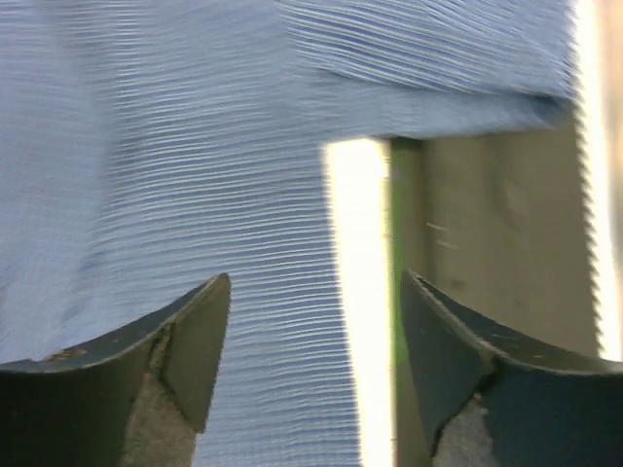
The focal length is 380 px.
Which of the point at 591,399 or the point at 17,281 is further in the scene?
the point at 17,281

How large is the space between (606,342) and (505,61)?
0.710 ft

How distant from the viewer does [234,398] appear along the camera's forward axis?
0.951 feet

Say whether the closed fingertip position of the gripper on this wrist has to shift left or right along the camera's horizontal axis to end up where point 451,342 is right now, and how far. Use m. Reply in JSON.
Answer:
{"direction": "right", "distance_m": 0.034}

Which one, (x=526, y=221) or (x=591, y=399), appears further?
(x=526, y=221)

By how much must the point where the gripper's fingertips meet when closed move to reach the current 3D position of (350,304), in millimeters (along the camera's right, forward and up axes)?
(28, 146, -35)

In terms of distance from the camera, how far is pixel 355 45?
28.4cm

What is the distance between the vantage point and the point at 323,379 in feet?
0.959

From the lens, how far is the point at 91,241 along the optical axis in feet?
0.982

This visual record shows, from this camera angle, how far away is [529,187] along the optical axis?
28.3 centimetres

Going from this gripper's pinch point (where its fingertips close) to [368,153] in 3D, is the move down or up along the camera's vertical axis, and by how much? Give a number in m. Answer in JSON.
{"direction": "up", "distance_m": 0.083}

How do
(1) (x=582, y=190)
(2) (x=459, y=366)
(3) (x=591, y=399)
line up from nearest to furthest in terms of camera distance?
(3) (x=591, y=399) → (2) (x=459, y=366) → (1) (x=582, y=190)

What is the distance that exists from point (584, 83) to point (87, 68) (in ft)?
1.281

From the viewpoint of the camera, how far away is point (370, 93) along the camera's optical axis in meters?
0.284

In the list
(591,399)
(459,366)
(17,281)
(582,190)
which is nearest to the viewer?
(591,399)

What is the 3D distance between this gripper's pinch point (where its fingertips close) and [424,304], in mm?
50

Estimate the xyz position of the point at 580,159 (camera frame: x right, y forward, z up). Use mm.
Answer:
(196, 280, 56)

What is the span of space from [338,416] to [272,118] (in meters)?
0.236

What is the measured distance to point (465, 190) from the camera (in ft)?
0.943

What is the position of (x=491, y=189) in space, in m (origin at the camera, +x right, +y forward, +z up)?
(0.131, 0.285, 0.034)

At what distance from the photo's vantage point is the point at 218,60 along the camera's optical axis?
0.303m

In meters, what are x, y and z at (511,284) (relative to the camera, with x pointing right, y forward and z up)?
(0.144, 0.282, -0.037)

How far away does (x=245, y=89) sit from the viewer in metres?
0.301

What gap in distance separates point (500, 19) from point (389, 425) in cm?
31.1

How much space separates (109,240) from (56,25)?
0.195 metres

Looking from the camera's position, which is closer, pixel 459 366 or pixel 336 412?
pixel 459 366

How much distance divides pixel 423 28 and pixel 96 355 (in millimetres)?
291
